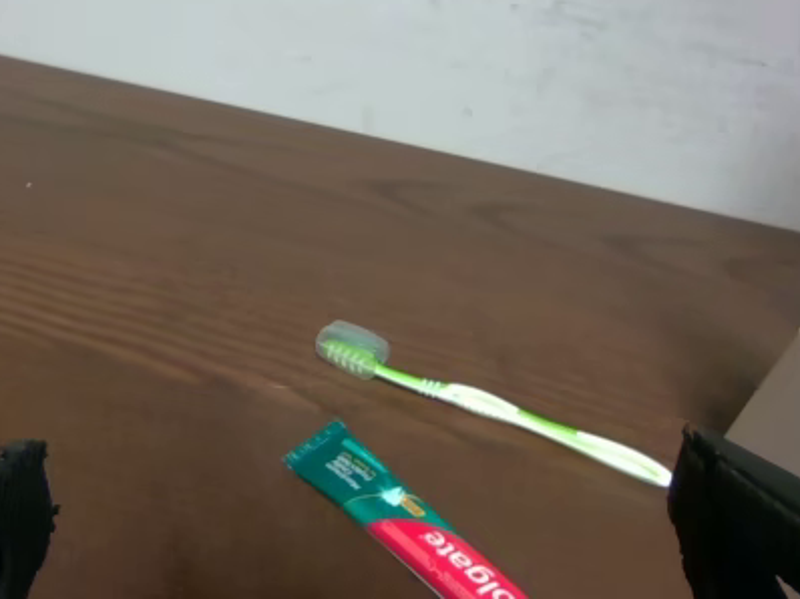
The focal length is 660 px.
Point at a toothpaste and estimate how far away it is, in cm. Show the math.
Position in the image: (332, 461)
Opposite edges: (386, 548), (425, 505)
Apparent size = sqrt((425 - 386)**2 + (548 - 505)**2) = 58 px
Real size ~ 2.3 cm
Distance from the camera = focal length * real size / apparent size = 660 * 2.3 / 58 = 26.2 cm
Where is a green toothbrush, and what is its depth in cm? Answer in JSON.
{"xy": [350, 346], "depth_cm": 35.4}
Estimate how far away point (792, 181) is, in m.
0.587
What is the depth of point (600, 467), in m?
0.325
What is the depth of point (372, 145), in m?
0.609
